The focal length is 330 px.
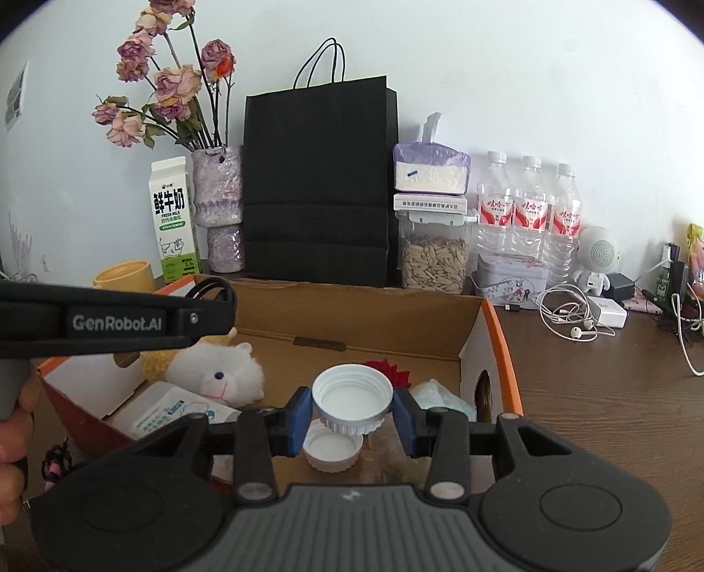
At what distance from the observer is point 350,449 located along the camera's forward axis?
20.0 cm

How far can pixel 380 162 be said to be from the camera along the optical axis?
0.426 metres

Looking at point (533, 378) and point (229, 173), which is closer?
point (533, 378)

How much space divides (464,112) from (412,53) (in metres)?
0.144

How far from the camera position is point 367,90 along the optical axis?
0.387 metres

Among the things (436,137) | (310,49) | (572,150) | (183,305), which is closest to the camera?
(183,305)

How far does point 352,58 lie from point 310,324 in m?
0.493

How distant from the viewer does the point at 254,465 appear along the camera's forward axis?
0.212 feet

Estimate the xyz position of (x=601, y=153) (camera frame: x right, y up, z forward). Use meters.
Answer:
(0.444, 0.293, 0.402)

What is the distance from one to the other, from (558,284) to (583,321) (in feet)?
0.396

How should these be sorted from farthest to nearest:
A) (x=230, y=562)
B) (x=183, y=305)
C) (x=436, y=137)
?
(x=436, y=137)
(x=183, y=305)
(x=230, y=562)

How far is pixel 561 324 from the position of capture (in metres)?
0.386

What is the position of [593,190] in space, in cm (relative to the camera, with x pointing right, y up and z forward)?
(43.2, 22.8, 43.6)

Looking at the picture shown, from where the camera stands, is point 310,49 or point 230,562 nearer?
point 230,562

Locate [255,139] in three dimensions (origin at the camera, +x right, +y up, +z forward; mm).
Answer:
(-162, 297, 472)

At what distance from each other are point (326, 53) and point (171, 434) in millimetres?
640

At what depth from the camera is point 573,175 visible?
1.362 ft

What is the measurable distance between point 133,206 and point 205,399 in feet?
2.686

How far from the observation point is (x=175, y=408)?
18.7 cm

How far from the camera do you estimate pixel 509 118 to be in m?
0.435

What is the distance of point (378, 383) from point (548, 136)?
1.803 feet

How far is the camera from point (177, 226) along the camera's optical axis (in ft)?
1.707
